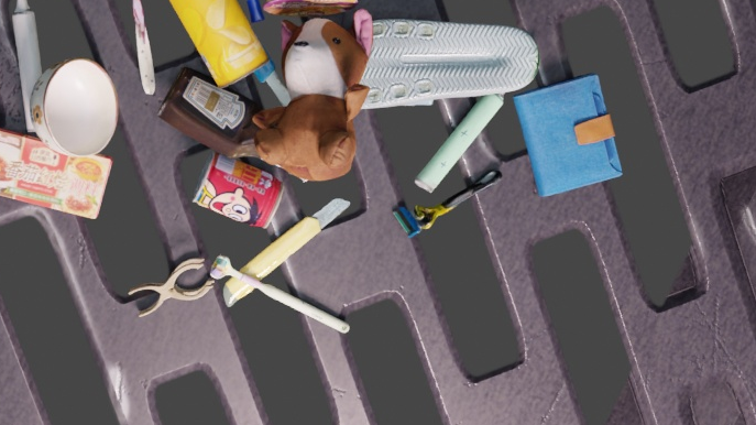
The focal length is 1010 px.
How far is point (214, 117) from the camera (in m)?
1.17
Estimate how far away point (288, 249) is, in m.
1.22
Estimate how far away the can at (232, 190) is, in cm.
119.4
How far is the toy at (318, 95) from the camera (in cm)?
113.7
